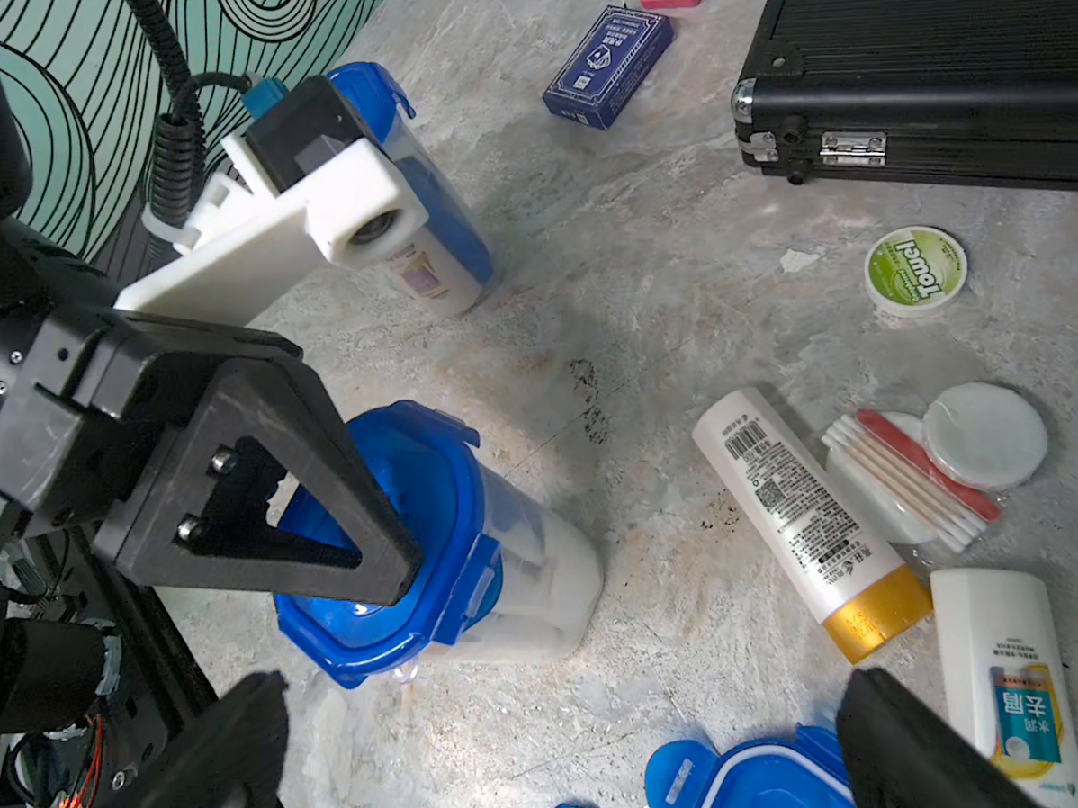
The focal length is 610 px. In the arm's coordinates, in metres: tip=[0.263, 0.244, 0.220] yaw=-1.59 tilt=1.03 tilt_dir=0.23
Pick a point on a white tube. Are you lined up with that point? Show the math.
White tube: at (867, 598)
Spot straight below the gripper: (741, 721)
Error right in the picture ≈ 0.061 m
Error up in the picture ≈ 0.042 m
Picture right, in the arm's axes = (cos(yaw), sin(yaw)) = (cos(-1.59), sin(-1.59)) = (-0.019, -1.000)
Picture up, in the arm's axes = (-sin(yaw), cos(yaw)) = (1.000, -0.019)
Move = error right × picture right + error up × picture up = 0.061 × (-0.019, -1.000) + 0.042 × (1.000, -0.019) = (0.041, -0.062) m
New position = tip + move = (0.263, 0.244) + (0.041, -0.062) = (0.304, 0.182) m
Length of the move = √(0.041² + (-0.062)²) = 0.074 m
Lined up (within 0.02 m)? 0.074 ≥ 0.02, so no
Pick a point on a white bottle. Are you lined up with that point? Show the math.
White bottle: at (1005, 685)
Spot straight below the gripper: (741, 721)
Error right in the picture ≈ 0.103 m
Error up in the picture ≈ 0.011 m
Picture right, in the arm's axes = (cos(yaw), sin(yaw)) = (cos(-1.59), sin(-1.59)) = (-0.019, -1.000)
Picture up, in the arm's axes = (-sin(yaw), cos(yaw)) = (1.000, -0.019)
Move = error right × picture right + error up × picture up = 0.103 × (-0.019, -1.000) + 0.011 × (1.000, -0.019) = (0.009, -0.103) m
New position = tip + move = (0.263, 0.244) + (0.009, -0.103) = (0.272, 0.141) m
Length of the move = √(0.009² + (-0.103)²) = 0.103 m
Lined up (within 0.02 m)? 0.103 ≥ 0.02, so no
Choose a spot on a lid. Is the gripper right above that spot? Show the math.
Lid: at (357, 640)
Spot straight below the gripper: (741, 721)
Error right in the picture ≈ -0.100 m
Error up in the picture ≈ 0.020 m
Picture right, in the arm's axes = (cos(yaw), sin(yaw)) = (cos(-1.59), sin(-1.59)) = (-0.019, -1.000)
Picture up, in the arm's axes = (-sin(yaw), cos(yaw)) = (1.000, -0.019)
Move = error right × picture right + error up × picture up = -0.100 × (-0.019, -1.000) + 0.020 × (1.000, -0.019) = (0.022, 0.100) m
New position = tip + move = (0.263, 0.244) + (0.022, 0.100) = (0.285, 0.344) m
Length of the move = √(0.022² + 0.100²) = 0.102 m
Lined up (within 0.02 m)? 0.102 ≥ 0.02, so no
